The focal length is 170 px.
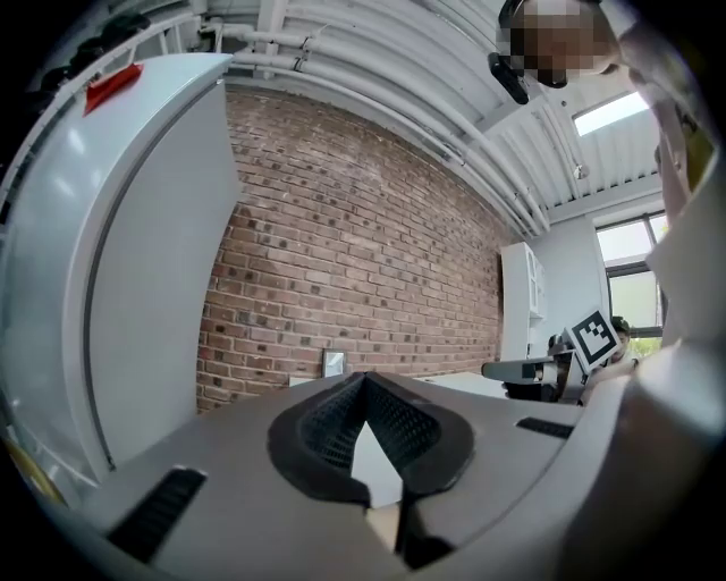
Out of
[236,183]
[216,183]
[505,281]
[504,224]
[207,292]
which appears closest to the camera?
[216,183]

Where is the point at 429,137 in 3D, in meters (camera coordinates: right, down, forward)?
(0.524, -1.189, 1.005)

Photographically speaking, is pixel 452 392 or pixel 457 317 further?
pixel 457 317

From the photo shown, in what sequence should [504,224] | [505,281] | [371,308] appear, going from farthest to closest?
[504,224] → [505,281] → [371,308]

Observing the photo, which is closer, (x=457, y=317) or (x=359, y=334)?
(x=359, y=334)

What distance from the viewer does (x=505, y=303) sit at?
1290 mm

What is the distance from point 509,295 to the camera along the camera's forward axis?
4.142 feet

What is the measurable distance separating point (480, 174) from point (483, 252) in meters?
0.759

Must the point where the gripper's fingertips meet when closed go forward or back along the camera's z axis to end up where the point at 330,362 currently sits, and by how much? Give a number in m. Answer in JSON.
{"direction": "forward", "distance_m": 0.614}

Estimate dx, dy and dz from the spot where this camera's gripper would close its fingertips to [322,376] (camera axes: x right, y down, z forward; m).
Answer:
(-0.174, 0.312, 0.584)

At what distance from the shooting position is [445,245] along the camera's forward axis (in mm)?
1122

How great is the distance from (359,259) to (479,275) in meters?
1.084

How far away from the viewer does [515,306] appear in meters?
1.199

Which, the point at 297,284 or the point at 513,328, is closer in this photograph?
the point at 297,284

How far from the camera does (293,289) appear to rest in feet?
2.351

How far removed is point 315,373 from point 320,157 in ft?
3.737

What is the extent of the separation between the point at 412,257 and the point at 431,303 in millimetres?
312

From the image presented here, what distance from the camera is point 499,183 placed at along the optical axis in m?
1.223

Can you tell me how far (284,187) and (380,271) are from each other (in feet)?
2.136

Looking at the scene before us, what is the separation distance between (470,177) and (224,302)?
210.0cm

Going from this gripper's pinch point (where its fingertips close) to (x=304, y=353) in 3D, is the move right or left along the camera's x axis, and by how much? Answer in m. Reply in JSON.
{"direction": "left", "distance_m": 0.255}

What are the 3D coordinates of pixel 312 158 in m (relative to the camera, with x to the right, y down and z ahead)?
(-0.270, -0.746, 0.795)

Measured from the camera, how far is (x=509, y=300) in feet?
4.112

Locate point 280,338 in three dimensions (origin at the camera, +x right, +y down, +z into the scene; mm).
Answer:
(-340, 198, 676)

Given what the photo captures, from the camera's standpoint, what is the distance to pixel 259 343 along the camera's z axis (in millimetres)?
639

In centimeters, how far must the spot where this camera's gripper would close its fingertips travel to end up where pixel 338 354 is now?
69.3

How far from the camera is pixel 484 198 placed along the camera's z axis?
1.496 metres
